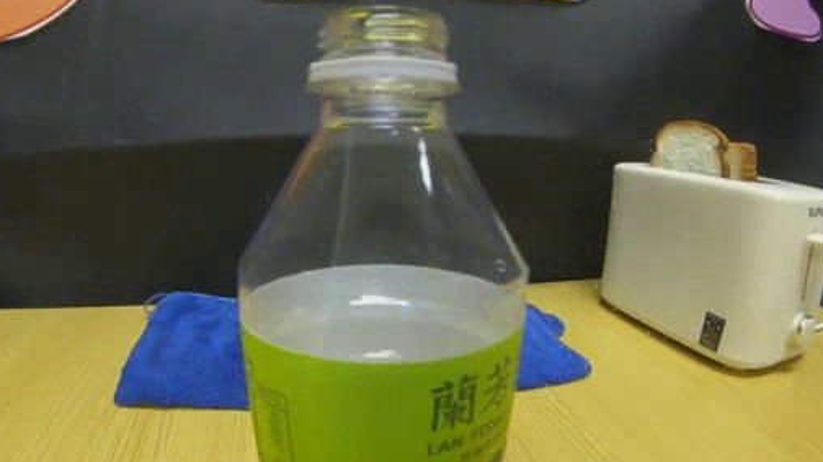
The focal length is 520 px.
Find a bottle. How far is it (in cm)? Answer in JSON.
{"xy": [379, 266], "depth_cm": 8.8}
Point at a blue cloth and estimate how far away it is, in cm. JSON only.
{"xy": [183, 373], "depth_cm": 33.2}
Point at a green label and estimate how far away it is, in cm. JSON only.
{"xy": [379, 435], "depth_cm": 8.5}
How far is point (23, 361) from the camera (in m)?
0.340
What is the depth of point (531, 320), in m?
0.402
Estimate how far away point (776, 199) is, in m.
0.270
